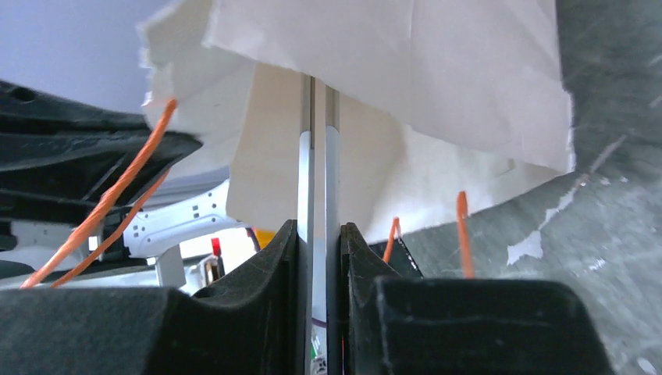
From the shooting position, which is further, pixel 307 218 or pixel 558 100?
pixel 558 100

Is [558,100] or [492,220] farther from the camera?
[492,220]

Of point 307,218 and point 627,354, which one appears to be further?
point 627,354

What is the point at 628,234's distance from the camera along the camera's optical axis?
0.566ft

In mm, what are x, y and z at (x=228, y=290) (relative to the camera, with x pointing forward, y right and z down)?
(74, -24, 23)

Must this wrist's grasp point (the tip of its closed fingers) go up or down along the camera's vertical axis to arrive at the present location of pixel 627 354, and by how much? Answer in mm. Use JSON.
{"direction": "down", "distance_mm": 72}

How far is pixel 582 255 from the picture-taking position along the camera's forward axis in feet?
0.642

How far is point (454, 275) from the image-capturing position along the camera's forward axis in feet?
1.000

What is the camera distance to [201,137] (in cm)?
18.4

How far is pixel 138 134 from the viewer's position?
0.553ft

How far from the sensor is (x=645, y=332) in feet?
0.562

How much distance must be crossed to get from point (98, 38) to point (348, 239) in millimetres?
579

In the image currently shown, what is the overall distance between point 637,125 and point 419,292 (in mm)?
194

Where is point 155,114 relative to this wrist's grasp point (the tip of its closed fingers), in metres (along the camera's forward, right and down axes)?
(0.010, -0.080, -0.053)

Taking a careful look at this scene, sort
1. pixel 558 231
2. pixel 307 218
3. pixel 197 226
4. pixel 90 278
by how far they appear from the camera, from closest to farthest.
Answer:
pixel 307 218 < pixel 558 231 < pixel 197 226 < pixel 90 278

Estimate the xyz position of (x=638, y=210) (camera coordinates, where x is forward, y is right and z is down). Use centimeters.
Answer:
(16.7, 15.1, 1.2)

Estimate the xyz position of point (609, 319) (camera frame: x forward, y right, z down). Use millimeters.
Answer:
(186, 152, 74)

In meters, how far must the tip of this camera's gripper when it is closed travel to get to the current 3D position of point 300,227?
0.026

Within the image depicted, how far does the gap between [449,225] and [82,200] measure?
10.70 inches

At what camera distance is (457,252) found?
0.298 m

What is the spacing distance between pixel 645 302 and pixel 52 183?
0.314 meters

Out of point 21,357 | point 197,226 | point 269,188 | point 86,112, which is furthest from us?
point 197,226

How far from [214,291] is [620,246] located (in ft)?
0.671

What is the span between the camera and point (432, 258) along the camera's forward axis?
1.096 ft

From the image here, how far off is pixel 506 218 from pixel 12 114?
0.294 m

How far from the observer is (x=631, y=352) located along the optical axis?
179 mm

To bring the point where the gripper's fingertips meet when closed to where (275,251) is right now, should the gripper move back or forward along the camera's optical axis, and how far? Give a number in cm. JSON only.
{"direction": "back", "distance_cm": 4.5}
